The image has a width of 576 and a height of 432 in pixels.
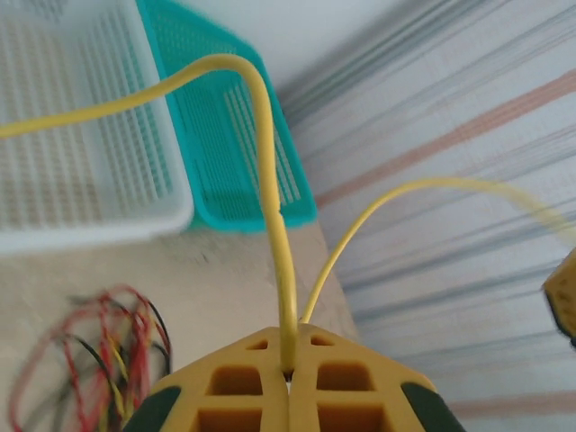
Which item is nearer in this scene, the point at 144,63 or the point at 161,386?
the point at 161,386

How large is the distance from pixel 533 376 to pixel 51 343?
777 mm

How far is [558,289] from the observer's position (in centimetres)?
19.4

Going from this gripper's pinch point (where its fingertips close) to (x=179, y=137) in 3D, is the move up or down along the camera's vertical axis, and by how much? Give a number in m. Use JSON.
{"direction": "up", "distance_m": 0.122}

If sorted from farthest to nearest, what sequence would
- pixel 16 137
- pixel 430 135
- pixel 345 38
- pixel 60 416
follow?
pixel 345 38 → pixel 430 135 → pixel 16 137 → pixel 60 416

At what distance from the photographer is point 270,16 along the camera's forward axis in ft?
2.21

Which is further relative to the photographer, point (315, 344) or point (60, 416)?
point (60, 416)

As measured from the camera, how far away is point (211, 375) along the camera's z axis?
0.07 meters

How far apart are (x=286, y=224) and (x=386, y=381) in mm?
452

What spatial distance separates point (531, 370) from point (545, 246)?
23.5 cm

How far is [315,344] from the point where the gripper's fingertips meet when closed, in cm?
1.5

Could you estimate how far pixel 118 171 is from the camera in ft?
1.35

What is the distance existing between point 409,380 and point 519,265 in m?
0.73

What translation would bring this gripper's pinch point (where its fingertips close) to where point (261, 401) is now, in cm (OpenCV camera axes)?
(-0.5, -0.3, -3.5)

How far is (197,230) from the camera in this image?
1.683 ft

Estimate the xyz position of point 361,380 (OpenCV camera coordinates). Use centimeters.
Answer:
(1.6, 3.4, 7.0)

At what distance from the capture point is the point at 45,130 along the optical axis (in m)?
0.38

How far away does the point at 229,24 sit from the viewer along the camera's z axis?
0.66 m

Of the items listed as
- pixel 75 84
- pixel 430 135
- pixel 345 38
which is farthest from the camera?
pixel 345 38

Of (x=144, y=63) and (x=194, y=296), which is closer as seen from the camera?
(x=144, y=63)

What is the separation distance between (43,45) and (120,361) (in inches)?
15.05

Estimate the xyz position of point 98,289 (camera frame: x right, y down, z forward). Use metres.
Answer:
(-0.199, 0.081, 0.372)

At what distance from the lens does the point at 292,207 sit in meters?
0.60

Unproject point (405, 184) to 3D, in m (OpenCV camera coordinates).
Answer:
(0.264, -0.063, 0.763)

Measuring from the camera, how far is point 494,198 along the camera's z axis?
26.70 inches

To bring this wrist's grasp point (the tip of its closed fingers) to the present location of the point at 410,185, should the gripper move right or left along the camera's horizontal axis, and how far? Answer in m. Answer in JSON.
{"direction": "right", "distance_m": 0.271}

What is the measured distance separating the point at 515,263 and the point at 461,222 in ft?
0.40
